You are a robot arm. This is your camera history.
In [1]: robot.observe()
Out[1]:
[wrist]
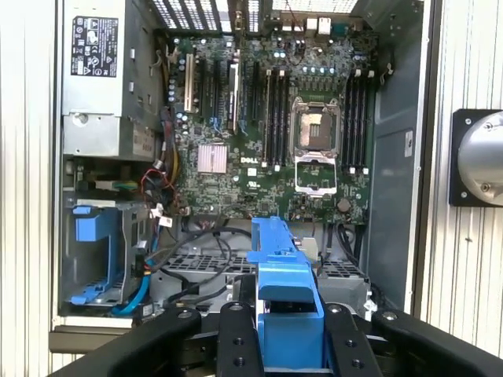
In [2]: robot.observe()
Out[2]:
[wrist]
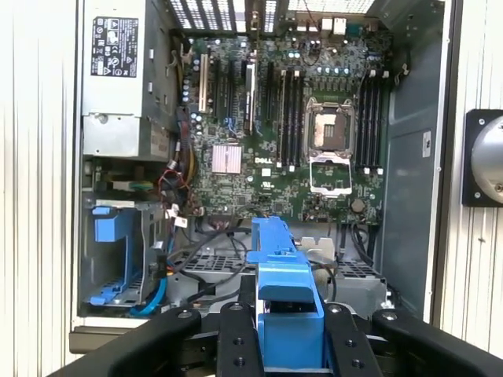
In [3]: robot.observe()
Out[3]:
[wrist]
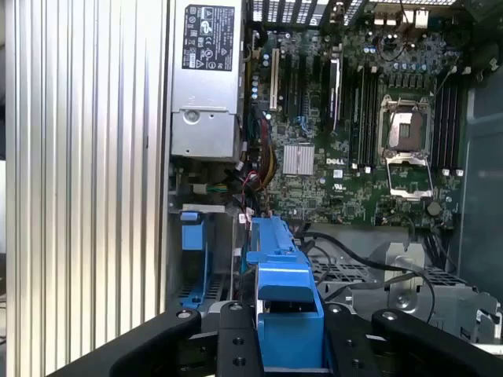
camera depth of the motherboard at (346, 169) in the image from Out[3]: 46.9 centimeters
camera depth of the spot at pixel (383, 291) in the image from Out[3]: 39.1 centimeters
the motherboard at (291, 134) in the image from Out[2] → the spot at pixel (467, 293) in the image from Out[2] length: 41.0 centimeters
